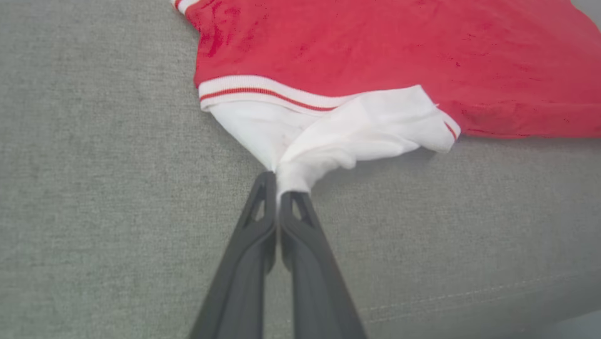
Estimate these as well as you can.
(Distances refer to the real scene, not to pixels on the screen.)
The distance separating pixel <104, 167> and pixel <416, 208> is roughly 17.4 cm.
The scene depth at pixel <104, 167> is 15.0 cm.
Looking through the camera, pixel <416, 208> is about 18.7 cm away.
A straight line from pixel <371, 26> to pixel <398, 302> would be 19.6 cm long.
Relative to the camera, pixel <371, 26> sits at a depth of 23.6 cm.
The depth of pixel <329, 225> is 16.9 cm.
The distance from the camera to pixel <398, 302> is 17.0 cm.
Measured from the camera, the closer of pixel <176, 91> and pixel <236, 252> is pixel <236, 252>.
